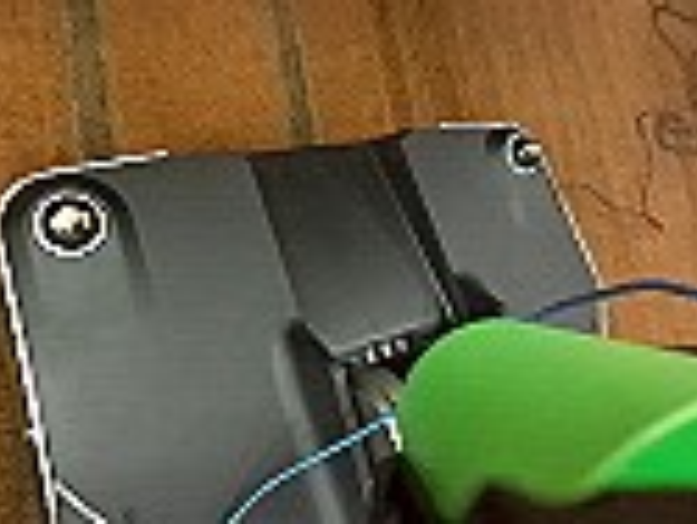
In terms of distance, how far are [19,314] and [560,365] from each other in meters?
0.41

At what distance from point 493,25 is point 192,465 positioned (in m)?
1.12

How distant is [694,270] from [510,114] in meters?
0.67

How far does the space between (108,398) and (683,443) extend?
1.267 ft

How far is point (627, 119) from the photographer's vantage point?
4.350ft

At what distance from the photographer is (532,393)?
116 mm

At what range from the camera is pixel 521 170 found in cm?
65.7

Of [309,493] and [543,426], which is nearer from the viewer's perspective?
[543,426]

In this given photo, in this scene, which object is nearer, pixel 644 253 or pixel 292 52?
pixel 292 52

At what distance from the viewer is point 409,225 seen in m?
0.58

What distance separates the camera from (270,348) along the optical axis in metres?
0.45

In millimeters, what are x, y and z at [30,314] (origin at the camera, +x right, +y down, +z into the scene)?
(-251, 42, 390)

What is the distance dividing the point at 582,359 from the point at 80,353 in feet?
1.28

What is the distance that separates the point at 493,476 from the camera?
0.11m

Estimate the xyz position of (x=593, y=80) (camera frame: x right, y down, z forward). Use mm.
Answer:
(612, -454, 1291)

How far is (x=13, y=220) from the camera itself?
15.60 inches

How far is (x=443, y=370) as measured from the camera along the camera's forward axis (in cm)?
15.0

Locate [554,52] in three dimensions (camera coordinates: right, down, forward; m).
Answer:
(0.493, -0.503, 1.234)

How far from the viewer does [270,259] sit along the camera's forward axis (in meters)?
0.47

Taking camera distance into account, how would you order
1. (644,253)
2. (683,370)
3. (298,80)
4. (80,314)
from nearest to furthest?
1. (683,370)
2. (80,314)
3. (298,80)
4. (644,253)

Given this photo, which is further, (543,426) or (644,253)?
(644,253)

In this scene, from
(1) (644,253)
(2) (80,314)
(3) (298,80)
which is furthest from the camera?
(1) (644,253)

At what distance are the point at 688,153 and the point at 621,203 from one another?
0.37 meters
